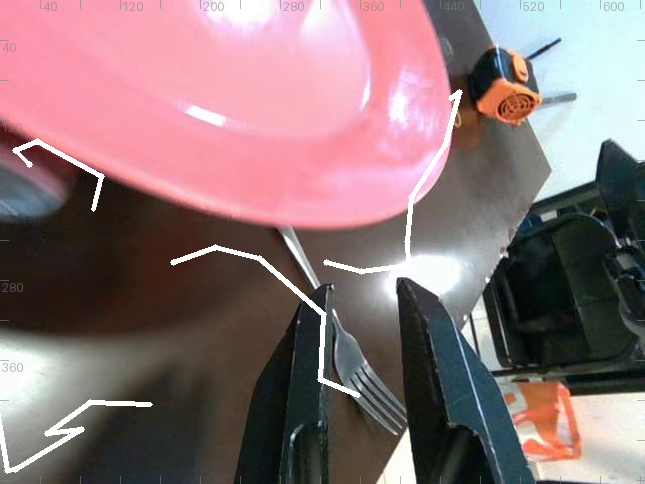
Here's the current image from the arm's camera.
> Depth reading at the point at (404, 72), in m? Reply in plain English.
About 0.206 m from the camera.
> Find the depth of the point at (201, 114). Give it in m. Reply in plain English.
Depth: 0.121 m.
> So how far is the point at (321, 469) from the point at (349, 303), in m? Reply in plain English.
Approximately 0.148 m.
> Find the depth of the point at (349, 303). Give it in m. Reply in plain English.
It's roughly 0.214 m from the lens.
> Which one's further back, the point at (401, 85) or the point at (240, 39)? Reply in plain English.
The point at (401, 85) lies farther out.
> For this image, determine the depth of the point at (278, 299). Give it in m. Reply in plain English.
It's about 0.180 m away.
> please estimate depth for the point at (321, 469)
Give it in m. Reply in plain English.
The depth is 0.067 m.
